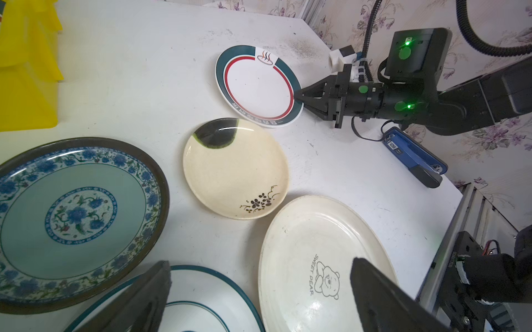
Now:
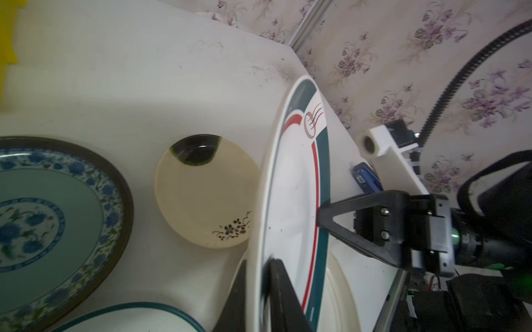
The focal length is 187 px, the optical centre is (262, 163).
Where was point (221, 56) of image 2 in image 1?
[231, 42]
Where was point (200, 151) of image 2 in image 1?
[221, 134]
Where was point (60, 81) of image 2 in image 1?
[97, 90]
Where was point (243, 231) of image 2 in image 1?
[268, 203]
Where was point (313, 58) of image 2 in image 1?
[328, 25]
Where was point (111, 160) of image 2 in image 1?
[145, 151]
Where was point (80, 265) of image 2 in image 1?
[133, 237]
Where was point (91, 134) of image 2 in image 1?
[127, 130]
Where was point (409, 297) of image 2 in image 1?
[459, 263]
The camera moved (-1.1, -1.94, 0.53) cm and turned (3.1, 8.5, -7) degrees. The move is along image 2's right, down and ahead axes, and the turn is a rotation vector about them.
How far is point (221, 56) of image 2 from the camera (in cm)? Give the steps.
Same point in image 1: (231, 42)
Lens distortion: small, but non-square pixels can throw off triangulation
Depth by eye ≈ 42.9 cm
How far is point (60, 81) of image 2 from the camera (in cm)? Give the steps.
Same point in image 1: (97, 90)
Lens distortion: small
With the camera's turn undone = (97, 90) rotated by (-3.1, -8.5, 7) degrees = (57, 67)
Shift in y = 67 − 81 = -14 px
Pixels from centre = 67 − 163 = -96 px
Depth = (focal length × move down − pixels from centre × move ahead) ÷ shift = (187 × (-1.94) − (-96) × 0.53) ÷ (-14) = (-362.78 − (-50.88)) ÷ (-14) = -311.9 ÷ (-14) = 22.3 cm
